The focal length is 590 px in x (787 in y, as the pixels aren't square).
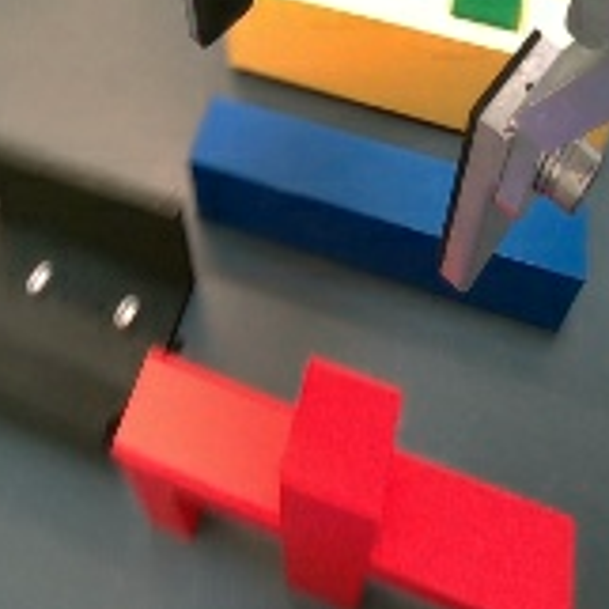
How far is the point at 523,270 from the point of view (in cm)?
28.0

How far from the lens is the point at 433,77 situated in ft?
1.10

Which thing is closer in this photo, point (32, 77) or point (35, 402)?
point (35, 402)

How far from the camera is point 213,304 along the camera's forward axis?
308 mm

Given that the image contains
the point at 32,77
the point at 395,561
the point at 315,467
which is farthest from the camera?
the point at 32,77

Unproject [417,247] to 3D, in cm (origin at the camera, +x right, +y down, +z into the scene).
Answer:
(5.6, -2.1, 29.1)

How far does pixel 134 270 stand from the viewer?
30.9 cm

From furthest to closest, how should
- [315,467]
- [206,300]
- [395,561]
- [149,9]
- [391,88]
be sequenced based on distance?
[149,9], [391,88], [206,300], [395,561], [315,467]

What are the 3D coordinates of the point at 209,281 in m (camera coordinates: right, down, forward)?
(-0.050, -0.009, 0.314)

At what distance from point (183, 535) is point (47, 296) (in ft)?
0.39

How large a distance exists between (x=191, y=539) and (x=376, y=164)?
160mm

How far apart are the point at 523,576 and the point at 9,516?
213 millimetres

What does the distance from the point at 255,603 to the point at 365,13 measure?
23.2 cm

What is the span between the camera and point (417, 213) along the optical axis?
0.29m

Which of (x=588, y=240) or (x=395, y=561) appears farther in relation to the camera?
(x=588, y=240)

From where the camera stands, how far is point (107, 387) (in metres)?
0.28

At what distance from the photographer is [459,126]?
0.35m

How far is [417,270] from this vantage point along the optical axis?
0.30 metres

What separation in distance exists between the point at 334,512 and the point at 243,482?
41 millimetres

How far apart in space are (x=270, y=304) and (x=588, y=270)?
17.2 centimetres

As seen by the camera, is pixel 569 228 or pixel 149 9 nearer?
pixel 569 228

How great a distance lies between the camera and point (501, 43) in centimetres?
31.1

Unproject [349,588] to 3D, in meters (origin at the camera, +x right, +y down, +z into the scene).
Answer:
(0.017, 0.078, 0.224)
